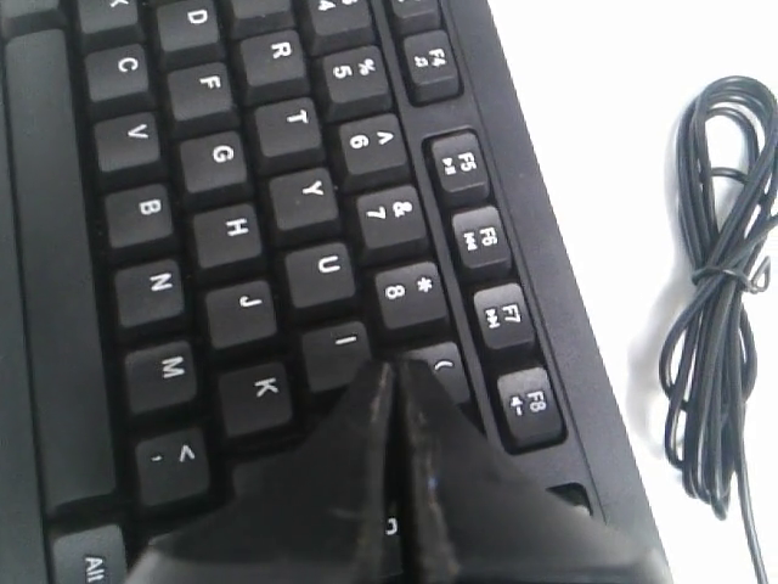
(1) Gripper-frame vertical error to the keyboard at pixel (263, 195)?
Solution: 0.040 metres up
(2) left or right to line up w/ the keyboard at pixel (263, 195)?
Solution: left
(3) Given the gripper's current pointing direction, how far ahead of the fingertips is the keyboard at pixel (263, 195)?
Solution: 0.038 metres
